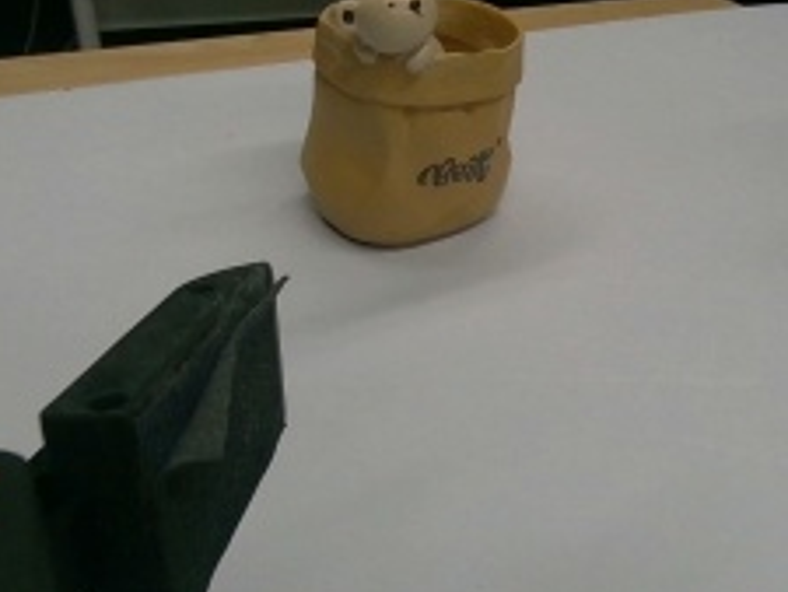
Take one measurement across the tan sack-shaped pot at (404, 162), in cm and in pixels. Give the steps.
Actual span ≈ 7.3 cm
Edge pixels: (314, 109), (506, 129)
Span in the image = √((506 - 314)² + (129 - 109)²) = 193 px
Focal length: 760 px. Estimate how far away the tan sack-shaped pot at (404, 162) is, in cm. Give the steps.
Depth = focal length · actual span / span in the image = 760 · 7.3 / 193 = 28.7 cm
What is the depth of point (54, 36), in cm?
155.6
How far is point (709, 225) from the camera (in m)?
0.35
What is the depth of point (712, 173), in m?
0.39
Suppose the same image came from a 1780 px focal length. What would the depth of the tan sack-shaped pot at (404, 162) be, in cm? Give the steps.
Depth = focal length · actual span / span in the image = 1780 · 7.3 / 193 = 67.3 cm
